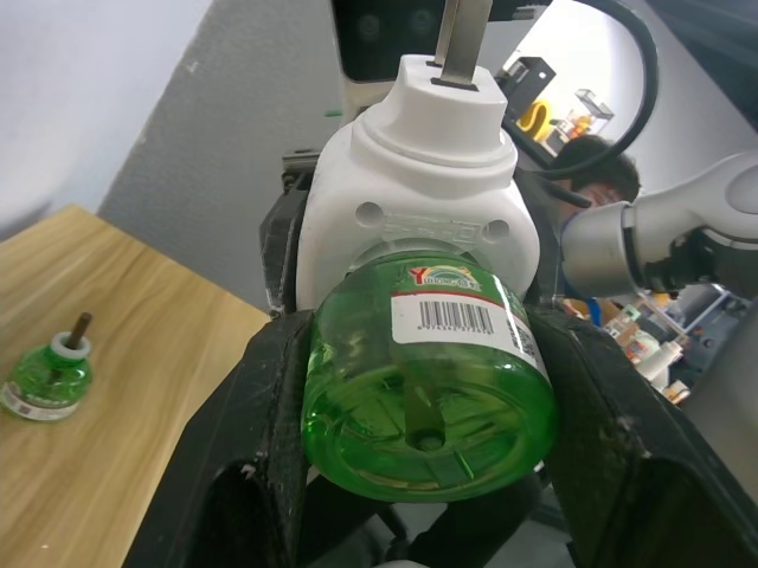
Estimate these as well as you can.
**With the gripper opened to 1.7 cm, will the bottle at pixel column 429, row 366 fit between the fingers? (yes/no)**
no

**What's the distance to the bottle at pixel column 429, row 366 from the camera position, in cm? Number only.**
6.8

